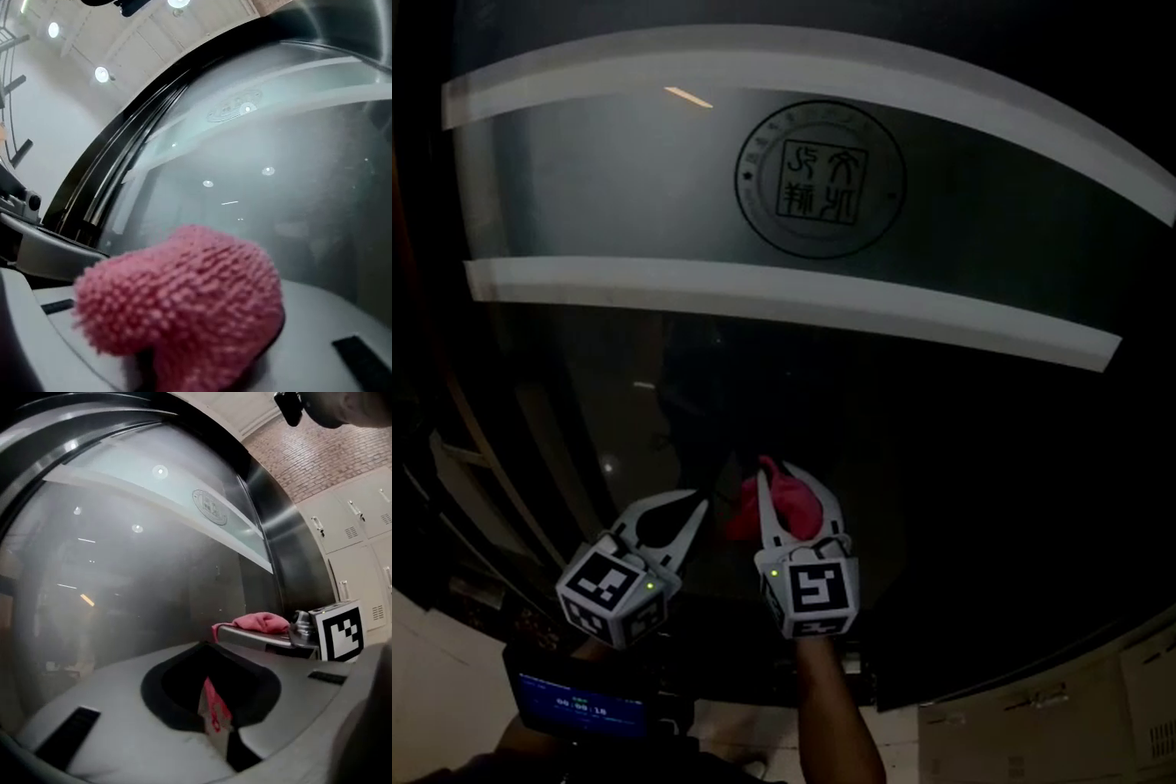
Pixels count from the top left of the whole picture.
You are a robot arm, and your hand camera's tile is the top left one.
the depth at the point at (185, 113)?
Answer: Roughly 1.3ft.
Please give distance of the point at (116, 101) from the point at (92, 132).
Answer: approx 5.6ft
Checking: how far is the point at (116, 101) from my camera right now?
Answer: Its depth is about 14.0ft.
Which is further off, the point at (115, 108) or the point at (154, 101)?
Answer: My answer is the point at (115, 108).
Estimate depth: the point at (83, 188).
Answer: That's 0.9ft.
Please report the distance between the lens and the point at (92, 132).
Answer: Its depth is about 12.2ft.
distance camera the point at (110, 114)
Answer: That's 14.0ft.
